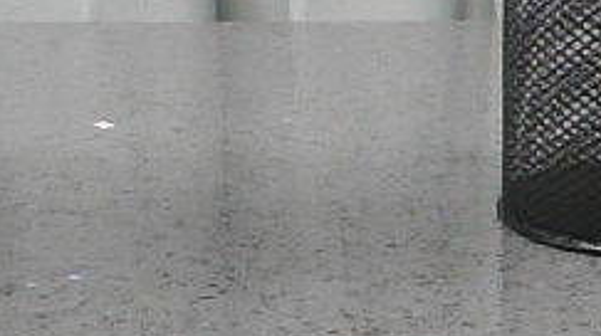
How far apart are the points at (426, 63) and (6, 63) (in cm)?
25.2
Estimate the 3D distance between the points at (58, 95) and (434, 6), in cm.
23.7
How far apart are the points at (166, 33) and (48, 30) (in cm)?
8.6
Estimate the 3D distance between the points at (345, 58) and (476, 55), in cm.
10.0
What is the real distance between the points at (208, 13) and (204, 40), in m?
0.015
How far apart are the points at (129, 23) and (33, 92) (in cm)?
9.8
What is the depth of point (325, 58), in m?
0.682
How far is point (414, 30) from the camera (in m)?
0.682
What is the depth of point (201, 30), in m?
0.680
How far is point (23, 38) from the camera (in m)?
0.713
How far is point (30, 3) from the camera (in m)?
0.707
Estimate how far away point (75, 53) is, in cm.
72.0
